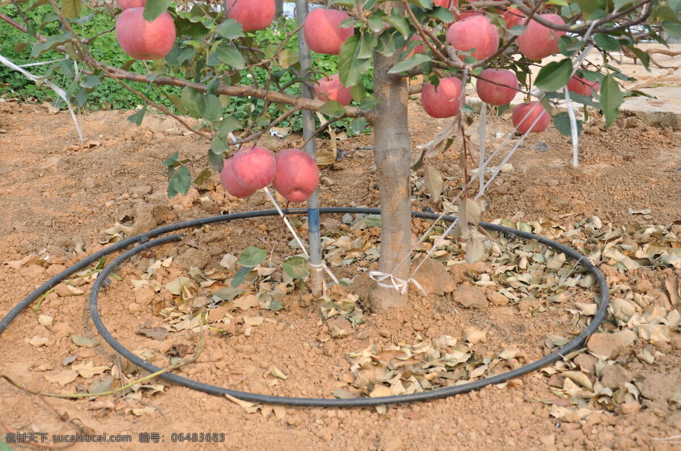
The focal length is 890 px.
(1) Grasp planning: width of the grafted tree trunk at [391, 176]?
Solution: 0.05 m
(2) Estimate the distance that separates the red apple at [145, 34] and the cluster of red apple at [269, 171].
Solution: 0.26 m
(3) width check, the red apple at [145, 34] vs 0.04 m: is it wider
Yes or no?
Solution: Yes
